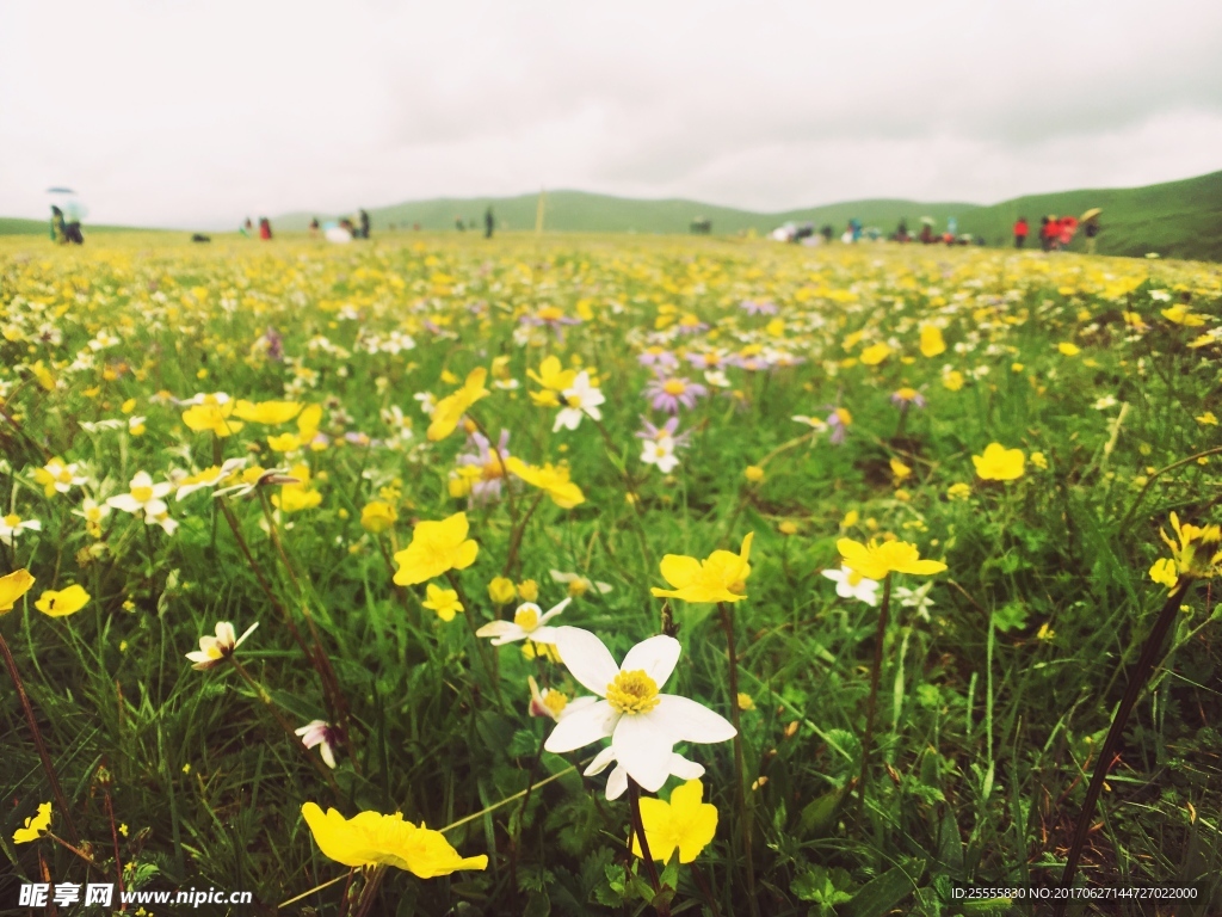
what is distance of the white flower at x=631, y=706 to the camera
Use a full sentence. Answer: From the viewpoint of this photo, the white flower at x=631, y=706 is 6.2 inches away.
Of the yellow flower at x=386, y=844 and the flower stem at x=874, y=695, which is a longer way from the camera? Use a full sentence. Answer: Between the flower stem at x=874, y=695 and the yellow flower at x=386, y=844, the one that lies farther from the camera is the flower stem.
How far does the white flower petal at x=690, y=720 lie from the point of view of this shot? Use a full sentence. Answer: The distance between the lens and the white flower petal at x=690, y=720 is 6.1 inches.
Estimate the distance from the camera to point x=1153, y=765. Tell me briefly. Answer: The distance between the lens and point x=1153, y=765 is 9.0 inches.
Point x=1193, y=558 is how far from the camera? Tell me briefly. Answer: The distance from the camera to point x=1193, y=558 is 5.5 inches.
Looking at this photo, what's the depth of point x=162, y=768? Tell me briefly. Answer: From the lens, point x=162, y=768 is about 9.1 inches away.
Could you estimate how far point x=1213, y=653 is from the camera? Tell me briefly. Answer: Point x=1213, y=653 appears at a camera distance of 9.5 inches.
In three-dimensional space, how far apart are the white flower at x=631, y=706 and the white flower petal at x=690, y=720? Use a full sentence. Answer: Taking depth into account, the white flower at x=631, y=706 and the white flower petal at x=690, y=720 are 0.5 inches apart.
